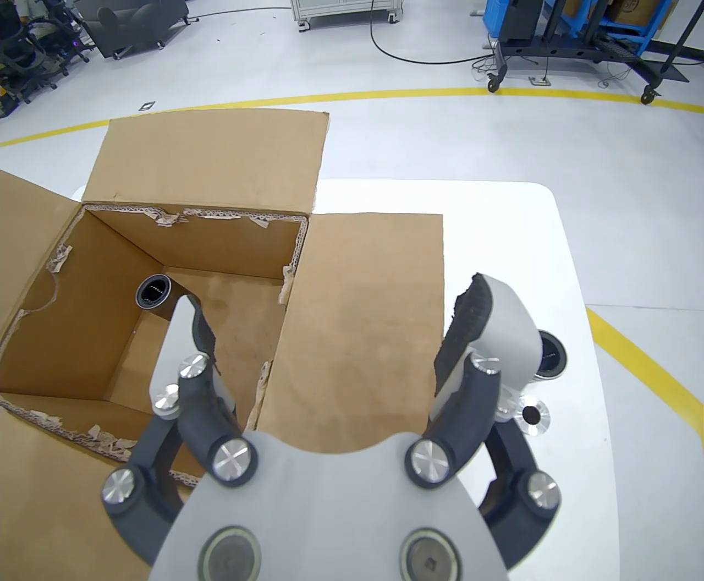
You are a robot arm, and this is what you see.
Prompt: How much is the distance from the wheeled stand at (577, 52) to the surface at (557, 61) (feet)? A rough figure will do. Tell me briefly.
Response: The wheeled stand at (577, 52) and the surface at (557, 61) are 1 ft apart.

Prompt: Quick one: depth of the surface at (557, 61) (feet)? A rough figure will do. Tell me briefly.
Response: The surface at (557, 61) has a depth from the camera of 5 ft.

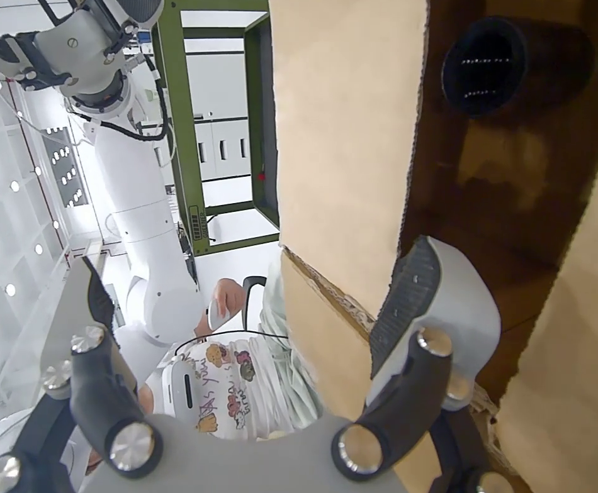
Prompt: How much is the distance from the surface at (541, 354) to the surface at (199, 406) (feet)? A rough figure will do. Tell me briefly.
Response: The surface at (541, 354) and the surface at (199, 406) are 3 ft apart.

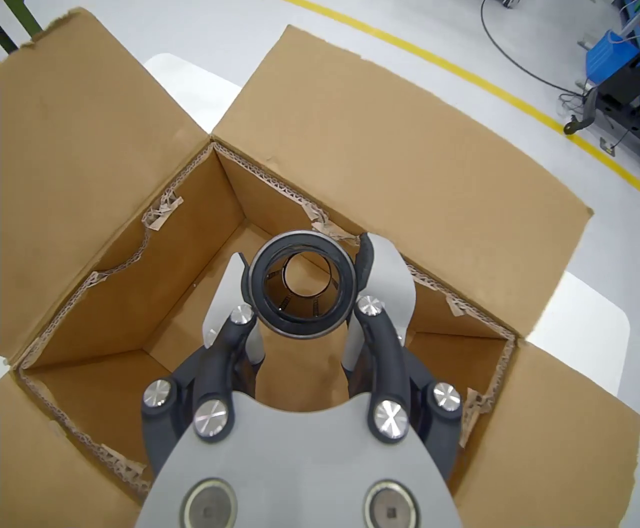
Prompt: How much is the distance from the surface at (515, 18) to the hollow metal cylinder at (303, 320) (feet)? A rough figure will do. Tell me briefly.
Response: The surface at (515, 18) and the hollow metal cylinder at (303, 320) are 10 ft apart.

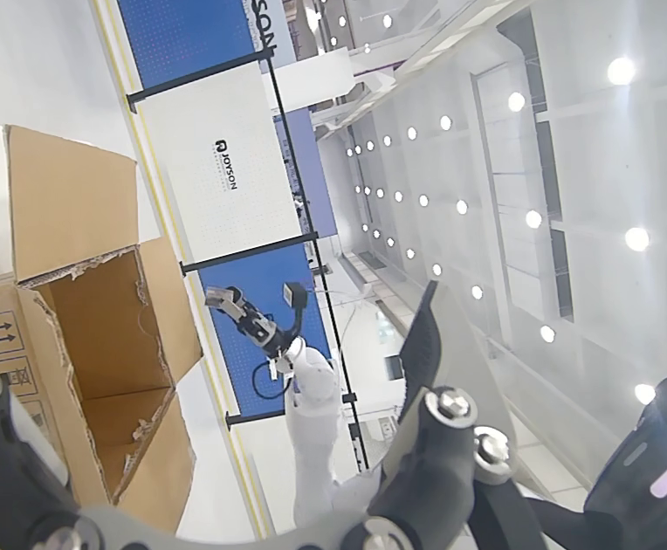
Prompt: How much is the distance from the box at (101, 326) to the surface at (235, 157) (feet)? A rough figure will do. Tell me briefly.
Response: The box at (101, 326) and the surface at (235, 157) are 9 ft apart.

